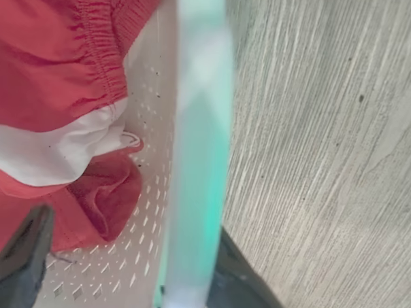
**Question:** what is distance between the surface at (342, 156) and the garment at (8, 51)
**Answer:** About 8.2 inches, straight-line.

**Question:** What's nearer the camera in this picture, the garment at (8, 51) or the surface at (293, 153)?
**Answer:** The closer one is the garment at (8, 51).

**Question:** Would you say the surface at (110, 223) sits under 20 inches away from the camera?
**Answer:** yep

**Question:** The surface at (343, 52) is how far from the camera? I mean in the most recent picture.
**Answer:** Depth: 8.3 inches.

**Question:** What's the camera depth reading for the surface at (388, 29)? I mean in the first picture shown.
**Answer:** Maybe 8.1 inches.

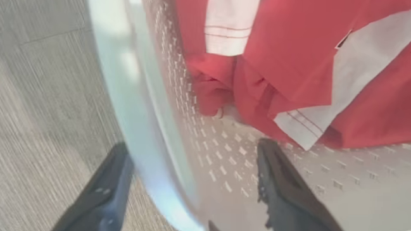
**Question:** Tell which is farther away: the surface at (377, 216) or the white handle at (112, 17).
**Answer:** The surface at (377, 216) is deeper.

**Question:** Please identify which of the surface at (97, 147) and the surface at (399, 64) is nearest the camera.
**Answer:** I'd say the surface at (399, 64).

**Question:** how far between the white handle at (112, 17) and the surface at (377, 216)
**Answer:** Around 7.5 inches, point to point.

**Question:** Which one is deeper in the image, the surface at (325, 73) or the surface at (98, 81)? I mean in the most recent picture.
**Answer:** the surface at (98, 81)

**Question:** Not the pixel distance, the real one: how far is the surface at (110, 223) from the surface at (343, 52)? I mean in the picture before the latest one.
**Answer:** They're about 6.7 inches apart.

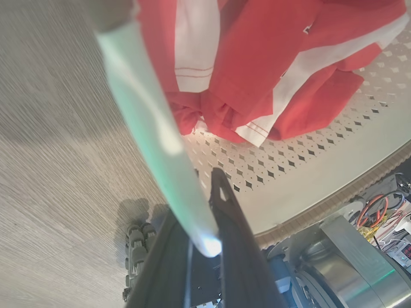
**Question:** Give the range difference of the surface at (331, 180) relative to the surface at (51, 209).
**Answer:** Close to -4.1 inches.

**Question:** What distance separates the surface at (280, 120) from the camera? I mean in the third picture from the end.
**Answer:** Its depth is about 9.1 inches.

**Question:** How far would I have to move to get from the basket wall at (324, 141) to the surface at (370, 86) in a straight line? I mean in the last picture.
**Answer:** approx 3.1 inches

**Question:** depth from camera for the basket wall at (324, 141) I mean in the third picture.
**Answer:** It's 8.5 inches away.

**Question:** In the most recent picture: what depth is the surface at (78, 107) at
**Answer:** About 9.2 inches from the camera.

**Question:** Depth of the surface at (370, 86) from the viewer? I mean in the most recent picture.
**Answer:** Around 8.3 inches.

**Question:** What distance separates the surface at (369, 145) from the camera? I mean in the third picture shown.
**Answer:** Roughly 8.0 inches from the viewpoint.

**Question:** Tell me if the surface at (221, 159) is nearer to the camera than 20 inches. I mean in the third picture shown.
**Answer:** yep

